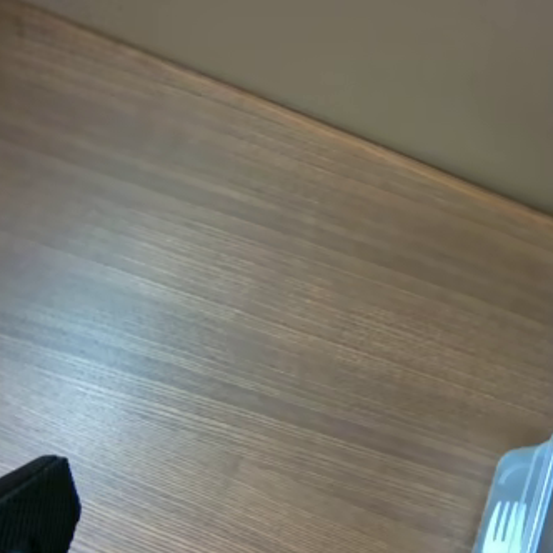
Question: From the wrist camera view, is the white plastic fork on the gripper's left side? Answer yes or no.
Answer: No.

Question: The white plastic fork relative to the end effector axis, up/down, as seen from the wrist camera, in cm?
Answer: down by 25.9

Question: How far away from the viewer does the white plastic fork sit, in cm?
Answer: 38.7

